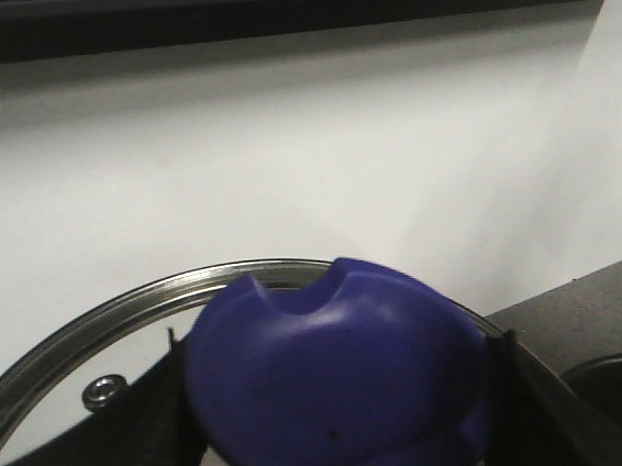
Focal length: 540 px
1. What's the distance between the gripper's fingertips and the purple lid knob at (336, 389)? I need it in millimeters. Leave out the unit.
14
